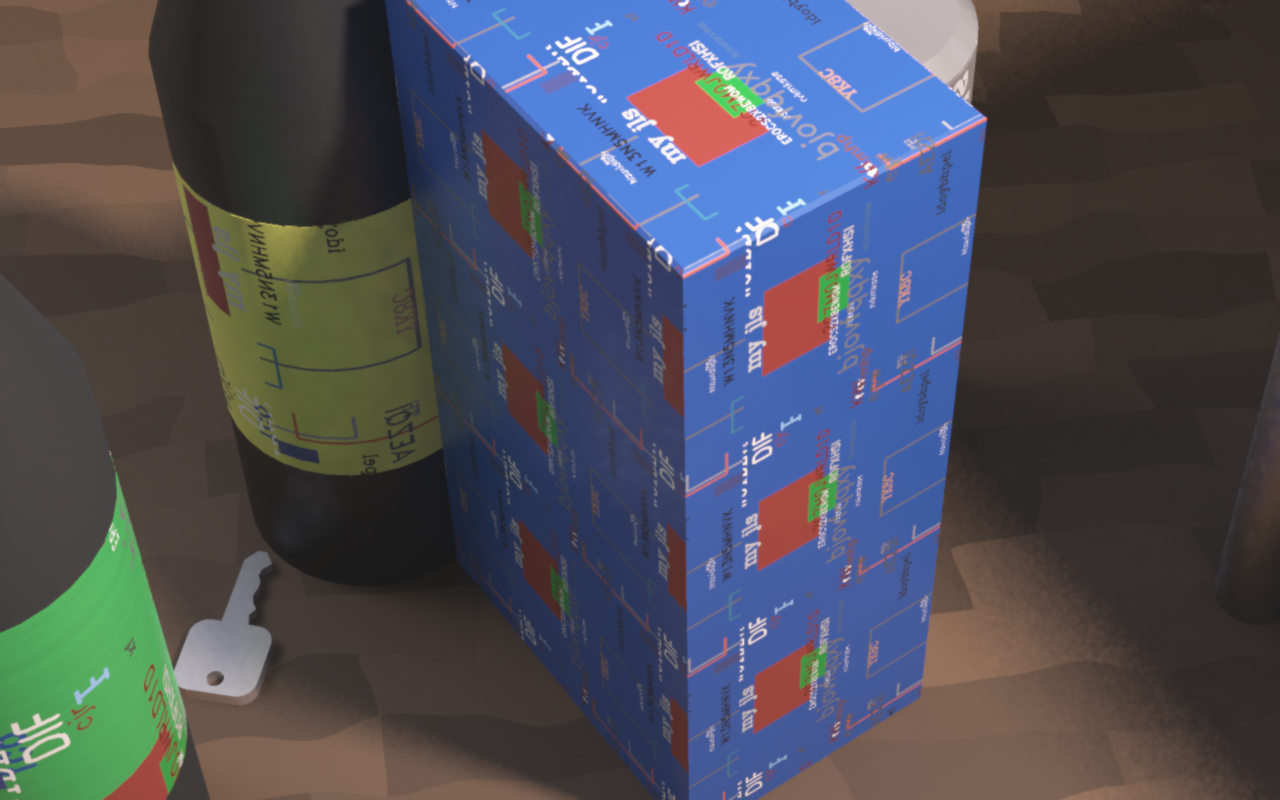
| camera range to the key @ x=229, y=645 | 541 mm |
| point x=647, y=258 range from camera | 389 mm |
| point x=758, y=629 range from camera | 468 mm |
| less depth (point x=95, y=217 vs point x=994, y=669) | point x=994, y=669 |
| larger camera distance point x=988, y=210 or point x=687, y=327 | point x=988, y=210 |
| point x=1143, y=13 observed depth | 680 mm |
